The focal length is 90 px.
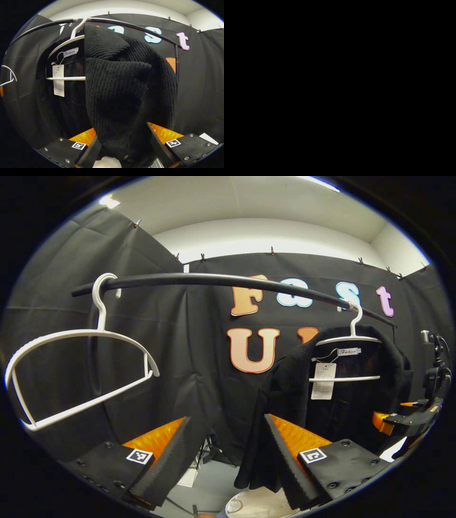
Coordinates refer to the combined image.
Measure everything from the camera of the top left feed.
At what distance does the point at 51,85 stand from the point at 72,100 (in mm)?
105

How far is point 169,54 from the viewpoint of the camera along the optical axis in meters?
0.675

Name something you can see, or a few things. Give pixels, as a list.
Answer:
- white plastic hanger (75, 38)

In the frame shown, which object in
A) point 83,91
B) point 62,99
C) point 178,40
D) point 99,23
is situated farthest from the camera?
point 99,23

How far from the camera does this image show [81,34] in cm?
14.2

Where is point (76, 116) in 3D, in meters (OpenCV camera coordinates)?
(-0.091, 0.090, 0.181)

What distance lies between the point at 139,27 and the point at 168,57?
2.315ft

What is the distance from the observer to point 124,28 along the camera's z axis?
74.2 centimetres

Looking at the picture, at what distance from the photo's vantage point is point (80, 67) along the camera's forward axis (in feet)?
0.523

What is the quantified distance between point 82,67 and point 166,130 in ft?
0.610

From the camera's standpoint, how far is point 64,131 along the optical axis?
208 millimetres

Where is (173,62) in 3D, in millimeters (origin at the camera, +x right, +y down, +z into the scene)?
(644, -265, 681)

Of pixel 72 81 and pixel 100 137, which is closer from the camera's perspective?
pixel 100 137

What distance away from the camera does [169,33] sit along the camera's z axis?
620 mm

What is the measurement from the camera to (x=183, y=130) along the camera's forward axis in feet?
2.322

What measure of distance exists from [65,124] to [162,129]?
0.869 ft

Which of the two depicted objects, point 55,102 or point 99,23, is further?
point 99,23

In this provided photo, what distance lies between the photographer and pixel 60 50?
17.4cm
